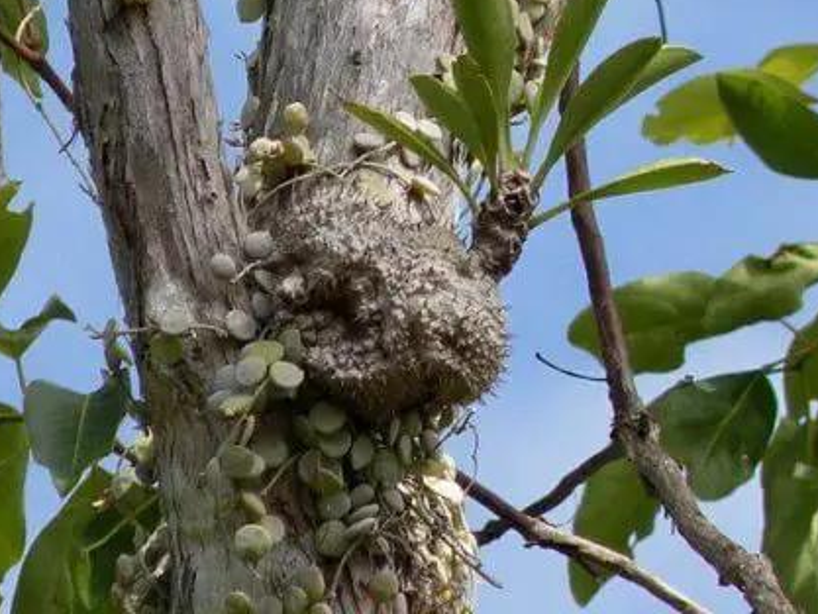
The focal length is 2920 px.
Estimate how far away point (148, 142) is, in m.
1.066
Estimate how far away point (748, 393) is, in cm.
131.8
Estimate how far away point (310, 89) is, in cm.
112.9
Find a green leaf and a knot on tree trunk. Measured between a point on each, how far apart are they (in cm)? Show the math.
Green leaf: at (483, 18), depth ≈ 106.0 cm
Knot on tree trunk: at (387, 307), depth ≈ 104.6 cm
Offset across the image ≈ 11.0 cm
Depth offset = 106.0 - 104.6 = 1.4 cm
Distance = √(offset across the image² + depth offset²) = √(11.0² + 1.4²) = 11.1 cm
